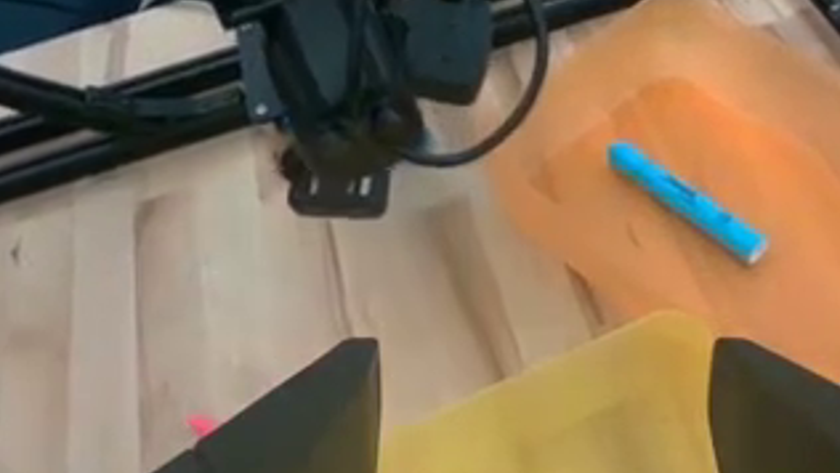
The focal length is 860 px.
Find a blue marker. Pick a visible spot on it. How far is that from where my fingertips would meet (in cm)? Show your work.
Where the fingertips would meet: at (553, 374), depth ~ 10.9 cm
Blue marker: at (676, 195), depth ~ 53.5 cm
Forward = object depth - fingertip depth = 53.5 - 10.9 = 42.6 cm
Right of the fingertips ~ 11.8 cm
Down from the fingertips ~ -3.9 cm
Total distance = sqrt(forward**2 + right**2 + down**2) = sqrt(42.6**2 + 11.8**2 + (-3.9)**2) = 44.4 cm
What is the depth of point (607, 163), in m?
0.579
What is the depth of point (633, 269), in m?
0.527
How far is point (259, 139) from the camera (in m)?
0.648
